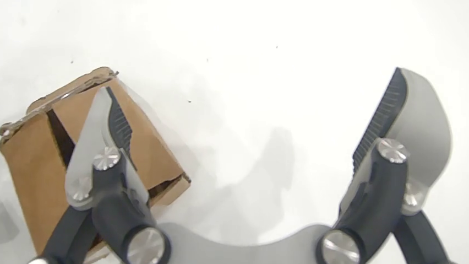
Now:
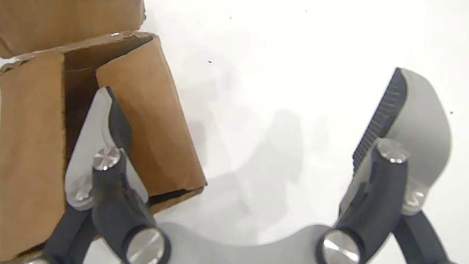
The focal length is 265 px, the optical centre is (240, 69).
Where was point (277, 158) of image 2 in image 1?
[270, 170]
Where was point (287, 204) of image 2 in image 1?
[281, 210]
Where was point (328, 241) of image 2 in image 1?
on the gripper
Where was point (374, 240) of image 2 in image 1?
on the gripper
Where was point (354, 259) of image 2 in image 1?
on the gripper
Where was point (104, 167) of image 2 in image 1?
on the gripper
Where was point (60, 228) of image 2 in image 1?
on the gripper
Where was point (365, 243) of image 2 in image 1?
on the gripper
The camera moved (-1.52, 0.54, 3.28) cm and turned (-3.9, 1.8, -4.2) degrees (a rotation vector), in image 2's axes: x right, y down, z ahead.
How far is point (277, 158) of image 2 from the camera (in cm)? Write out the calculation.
In image 1: (270, 170)
Lens distortion: small
Corrected for the turn = (270, 170) rotated by (3.9, -1.8, 4.2) degrees = (254, 151)
Disparity in x = 254 − 277 = -23 px
Pixels from centre = 254 − 240 = 14 px
Depth = (focal length × move right − pixels from centre × move ahead) ÷ disparity = (265 × (-1.52) − 14 × 3.28) ÷ (-23) = (-402.8 − 45.92) ÷ (-23) = -448.72 ÷ (-23) = 19.5 cm
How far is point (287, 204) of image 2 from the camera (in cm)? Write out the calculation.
In image 1: (281, 210)
Lens distortion: small
Corrected for the turn = (281, 210) rotated by (3.9, -1.8, 4.2) degrees = (262, 189)
Disparity in x = 262 − 287 = -25 px
Pixels from centre = 262 − 240 = 22 px
Depth = (focal length × move right − pixels from centre × move ahead) ÷ disparity = (265 × (-1.52) − 22 × 3.28) ÷ (-25) = (-402.8 − 72.16) ÷ (-25) = -474.96 ÷ (-25) = 19.0 cm
